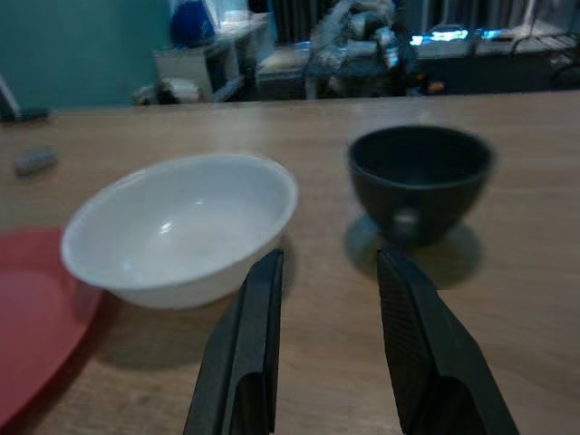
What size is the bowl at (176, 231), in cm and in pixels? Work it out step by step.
Physical size ≈ 14.5 cm
Edges: (64, 231), (282, 231)
Size in pixels = 282 - 64 = 218 px
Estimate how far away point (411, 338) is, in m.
0.07
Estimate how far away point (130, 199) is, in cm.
29.9
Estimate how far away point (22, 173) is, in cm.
45.3
